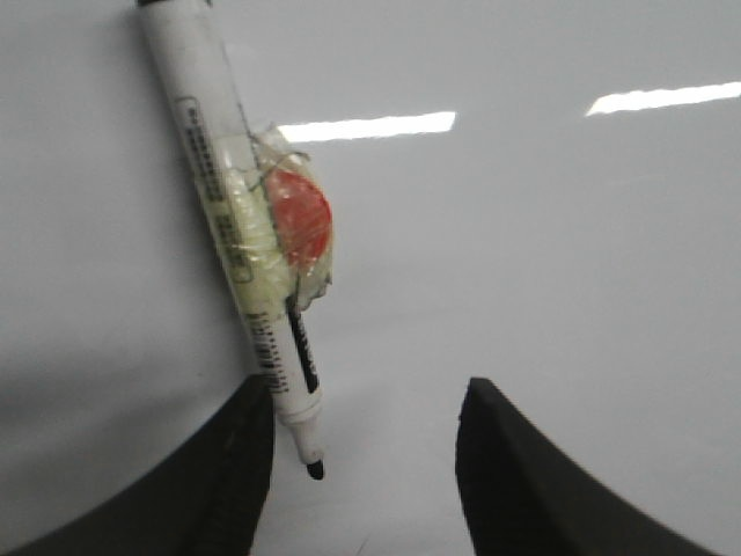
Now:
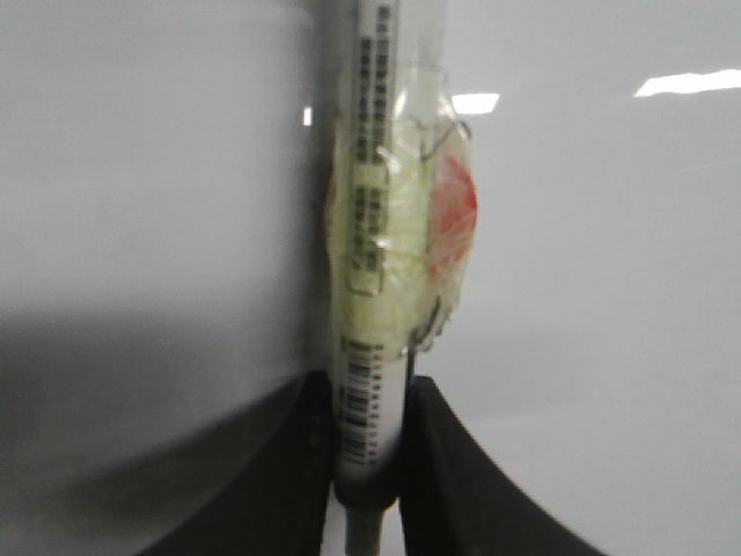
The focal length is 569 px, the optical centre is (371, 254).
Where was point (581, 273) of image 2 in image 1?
[451, 264]
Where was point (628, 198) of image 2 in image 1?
[479, 211]
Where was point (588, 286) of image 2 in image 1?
[457, 273]
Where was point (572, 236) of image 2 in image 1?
[442, 238]
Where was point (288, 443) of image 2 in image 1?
on the gripper
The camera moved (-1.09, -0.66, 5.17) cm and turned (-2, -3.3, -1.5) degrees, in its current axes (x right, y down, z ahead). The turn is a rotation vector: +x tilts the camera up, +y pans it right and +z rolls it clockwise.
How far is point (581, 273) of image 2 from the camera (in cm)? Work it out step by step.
Same point in image 1: (451, 264)
Lens distortion: small
Corrected for the turn = (451, 264) rotated by (2, 3.3, 1.5) degrees = (485, 247)
Parallax in x = 485 − 581 = -96 px
Pixels from centre = 485 − 371 = 114 px
Depth = (focal length × move right − pixels from centre × move ahead) / parallax = (569 × (-1.09) − 114 × 5.17) / (-96) = (-620.21 − 589.38) / (-96) = -1209.59 / (-96) = 12.6 cm
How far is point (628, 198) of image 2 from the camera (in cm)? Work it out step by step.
Same point in image 1: (479, 211)
Lens distortion: small
Corrected for the turn = (479, 211) rotated by (2, 3.3, 1.5) degrees = (515, 194)
Parallax in x = 515 − 628 = -113 px
Pixels from centre = 515 − 371 = 144 px
Depth = (focal length × move right − pixels from centre × move ahead) / parallax = (569 × (-1.09) − 144 × 5.17) / (-113) = (-620.21 − 744.48) / (-113) = -1364.69 / (-113) = 12.1 cm
